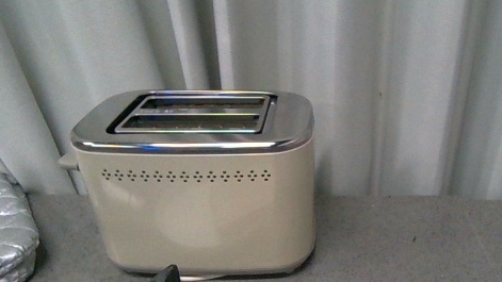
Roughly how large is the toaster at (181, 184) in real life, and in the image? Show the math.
Actual size ~ 23.7 cm
Opposite edges: (85, 184), (313, 184)
Size in pixels = 313 - 85 = 228 px
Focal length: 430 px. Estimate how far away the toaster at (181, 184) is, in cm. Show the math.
Depth = focal length * actual size / size in pixels = 430 * 23.7 / 228 = 44.7 cm
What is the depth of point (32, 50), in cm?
58.8
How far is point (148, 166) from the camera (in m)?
0.41
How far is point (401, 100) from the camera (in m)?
0.63
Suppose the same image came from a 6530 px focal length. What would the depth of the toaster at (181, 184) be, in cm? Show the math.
Depth = focal length * actual size / size in pixels = 6530 * 23.7 / 228 = 678.8 cm
